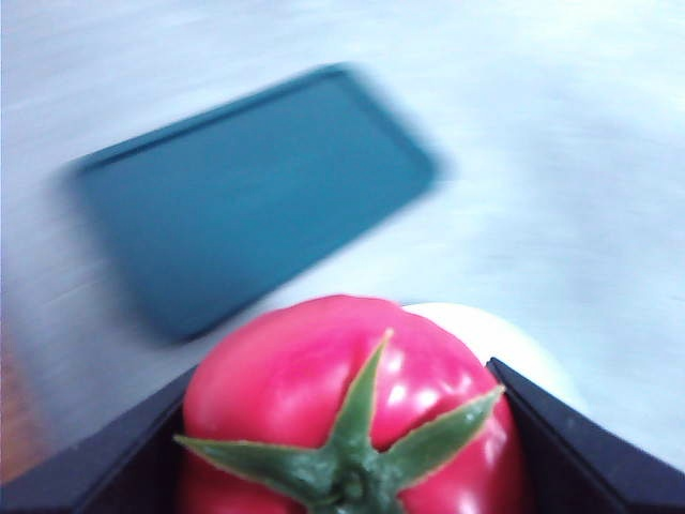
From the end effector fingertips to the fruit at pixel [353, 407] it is 1.3 inches.
